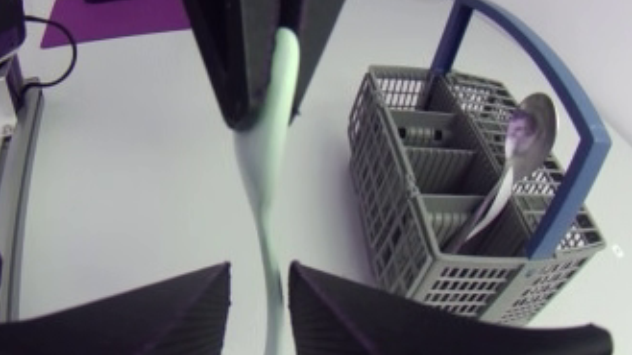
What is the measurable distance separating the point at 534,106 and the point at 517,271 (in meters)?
0.11

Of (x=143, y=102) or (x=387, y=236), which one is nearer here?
(x=387, y=236)

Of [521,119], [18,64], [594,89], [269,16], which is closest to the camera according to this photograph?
[269,16]

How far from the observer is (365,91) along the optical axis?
15.39 inches

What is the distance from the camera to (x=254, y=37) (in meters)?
0.07

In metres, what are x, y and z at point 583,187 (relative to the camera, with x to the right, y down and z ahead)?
(0.151, 0.007, 0.213)

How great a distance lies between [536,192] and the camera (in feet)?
0.99

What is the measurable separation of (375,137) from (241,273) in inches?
6.21

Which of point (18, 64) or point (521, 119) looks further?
point (18, 64)

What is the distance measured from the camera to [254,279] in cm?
35.1

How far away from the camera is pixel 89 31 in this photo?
627 millimetres

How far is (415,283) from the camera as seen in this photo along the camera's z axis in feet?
0.85

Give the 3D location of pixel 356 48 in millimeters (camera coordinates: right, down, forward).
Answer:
(68, -208, 689)

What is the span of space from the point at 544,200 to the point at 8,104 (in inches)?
19.61

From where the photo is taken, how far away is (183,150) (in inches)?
17.77

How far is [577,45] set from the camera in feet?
2.33

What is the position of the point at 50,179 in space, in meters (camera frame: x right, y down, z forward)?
(-0.269, 0.004, 0.388)

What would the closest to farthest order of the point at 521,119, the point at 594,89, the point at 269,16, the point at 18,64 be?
1. the point at 269,16
2. the point at 521,119
3. the point at 18,64
4. the point at 594,89

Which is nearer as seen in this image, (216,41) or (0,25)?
(216,41)

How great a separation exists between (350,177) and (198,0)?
1.237 feet

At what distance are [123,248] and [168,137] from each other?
0.517 feet

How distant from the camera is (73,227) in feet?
1.16

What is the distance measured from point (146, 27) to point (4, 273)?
508 millimetres
